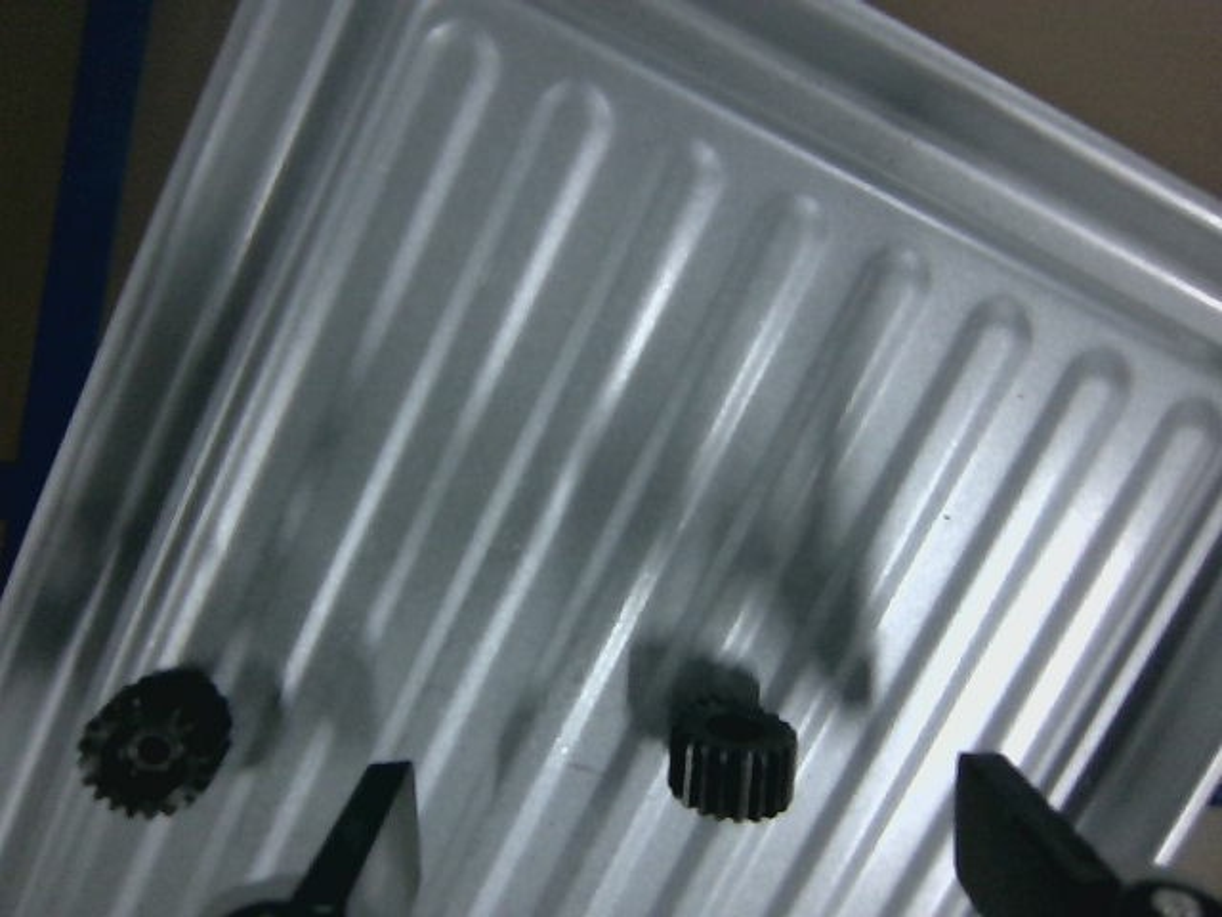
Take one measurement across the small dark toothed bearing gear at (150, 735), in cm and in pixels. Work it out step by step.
Physical size ≈ 2.1 cm
Opposite edges: (113, 698), (203, 789)
Apparent size = √((203 − 113)² + (789 − 698)²) = 128 px
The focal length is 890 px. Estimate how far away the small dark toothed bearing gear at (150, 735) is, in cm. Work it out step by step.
Distance from the camera = focal length × physical size / apparent size = 890 × 2.1 / 128 = 14.6 cm
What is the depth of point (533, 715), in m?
0.16
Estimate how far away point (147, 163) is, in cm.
14.5
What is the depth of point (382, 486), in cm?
15.2
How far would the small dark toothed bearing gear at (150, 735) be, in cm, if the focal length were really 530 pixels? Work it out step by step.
Distance from the camera = focal length × physical size / apparent size = 530 × 2.1 / 128 = 8.7 cm
